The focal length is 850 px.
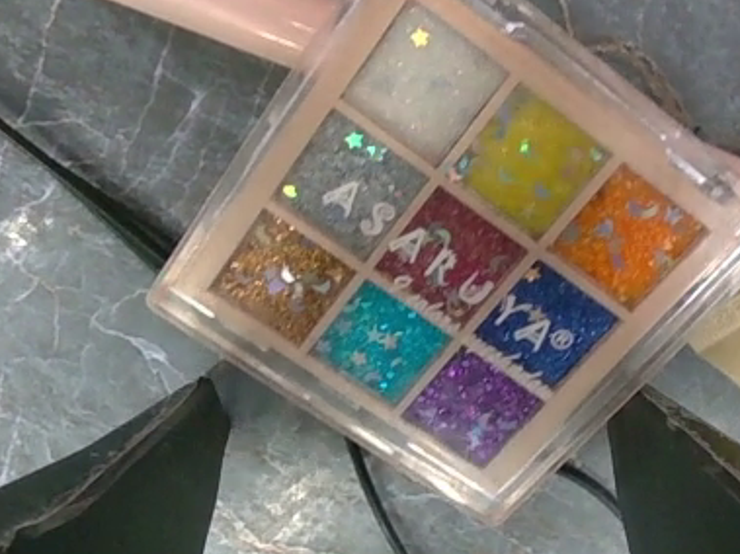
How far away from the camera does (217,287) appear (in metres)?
0.13

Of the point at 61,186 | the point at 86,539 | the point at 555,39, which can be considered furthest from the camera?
the point at 61,186

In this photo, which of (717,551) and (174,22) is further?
(174,22)

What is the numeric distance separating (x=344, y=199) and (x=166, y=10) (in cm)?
4.0

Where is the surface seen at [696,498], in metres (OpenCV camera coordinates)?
(0.040, 0.027, 0.100)

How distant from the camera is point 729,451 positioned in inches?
4.05

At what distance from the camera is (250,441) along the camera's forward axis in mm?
156

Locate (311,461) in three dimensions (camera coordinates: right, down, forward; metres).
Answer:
(-0.011, 0.034, 0.156)

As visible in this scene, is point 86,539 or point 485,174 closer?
point 86,539

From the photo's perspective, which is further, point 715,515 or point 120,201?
point 120,201

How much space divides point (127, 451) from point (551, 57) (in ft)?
0.25

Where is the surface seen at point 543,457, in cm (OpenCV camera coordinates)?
(2.9, 3.0, 13.8)

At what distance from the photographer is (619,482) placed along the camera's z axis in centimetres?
13.9

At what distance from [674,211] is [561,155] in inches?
0.74

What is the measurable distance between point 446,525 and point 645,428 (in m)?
0.05

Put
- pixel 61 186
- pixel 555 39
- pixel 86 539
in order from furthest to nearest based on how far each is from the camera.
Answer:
pixel 61 186, pixel 555 39, pixel 86 539

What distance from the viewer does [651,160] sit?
0.392 ft

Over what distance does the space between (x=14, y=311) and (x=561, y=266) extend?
0.10 meters

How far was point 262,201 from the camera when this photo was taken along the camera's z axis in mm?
128

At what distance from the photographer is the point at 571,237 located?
0.406 feet

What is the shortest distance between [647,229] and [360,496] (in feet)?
0.24

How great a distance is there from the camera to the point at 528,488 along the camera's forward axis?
0.461 ft

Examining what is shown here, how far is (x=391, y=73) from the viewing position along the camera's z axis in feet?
0.40
